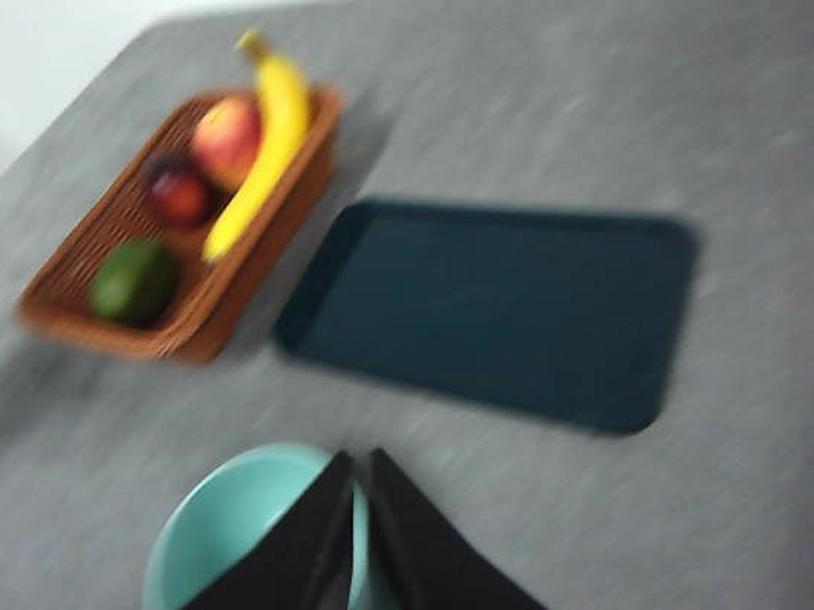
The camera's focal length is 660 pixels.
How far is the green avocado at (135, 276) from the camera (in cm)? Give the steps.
True size ≈ 7.2 cm
Endpoints: (125, 324), (143, 239)
Size in pixels = √((143 - 125)² + (324 - 239)²) = 87 px
Depth = focal length × true size / size in pixels = 660 × 7.2 / 87 = 54.6 cm
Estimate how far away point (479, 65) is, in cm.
61.9
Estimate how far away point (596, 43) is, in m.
0.576
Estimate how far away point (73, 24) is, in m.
0.981
